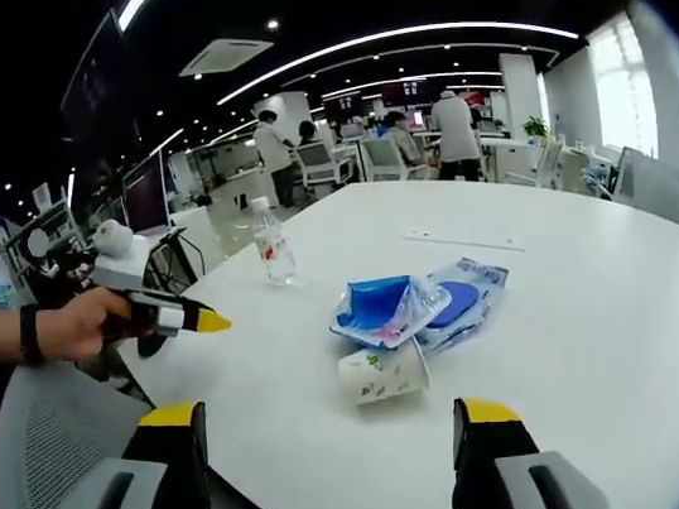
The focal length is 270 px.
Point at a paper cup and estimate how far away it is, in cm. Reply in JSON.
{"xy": [371, 374], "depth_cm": 23.9}
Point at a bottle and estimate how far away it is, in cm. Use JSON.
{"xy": [268, 231], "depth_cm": 46.4}
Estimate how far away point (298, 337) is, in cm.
38.4
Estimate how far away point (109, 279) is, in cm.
21.6
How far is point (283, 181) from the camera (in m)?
3.443
